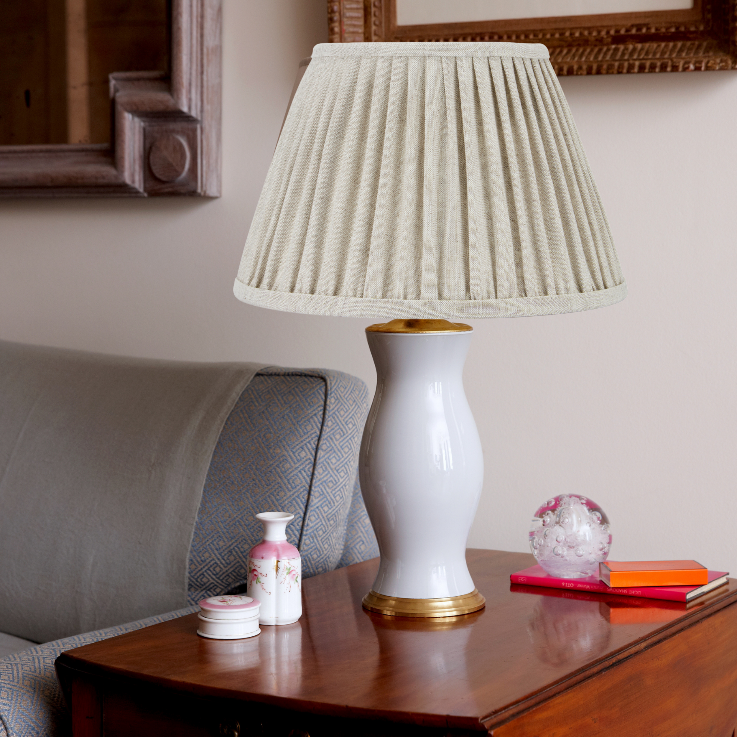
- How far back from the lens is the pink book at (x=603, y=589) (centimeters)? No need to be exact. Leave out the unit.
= 138
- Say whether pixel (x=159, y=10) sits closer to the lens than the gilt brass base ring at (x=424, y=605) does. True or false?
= False.
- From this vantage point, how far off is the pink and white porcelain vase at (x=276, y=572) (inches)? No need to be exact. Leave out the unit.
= 51
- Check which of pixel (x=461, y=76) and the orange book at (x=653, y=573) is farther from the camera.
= orange book at (x=653, y=573)
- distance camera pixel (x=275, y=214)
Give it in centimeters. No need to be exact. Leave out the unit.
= 121
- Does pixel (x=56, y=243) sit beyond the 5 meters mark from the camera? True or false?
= False.
